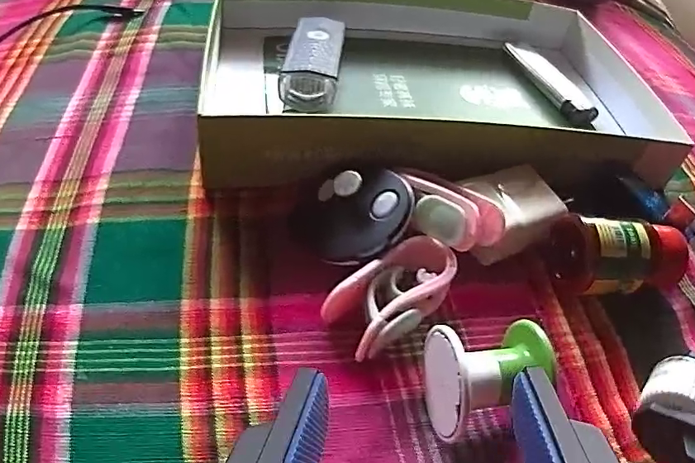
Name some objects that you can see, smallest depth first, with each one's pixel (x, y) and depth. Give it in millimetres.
1. black round gadget: [354, 214]; 175 mm
2. red bottle: [586, 255]; 177 mm
3. gray usb flash drive: [309, 73]; 215 mm

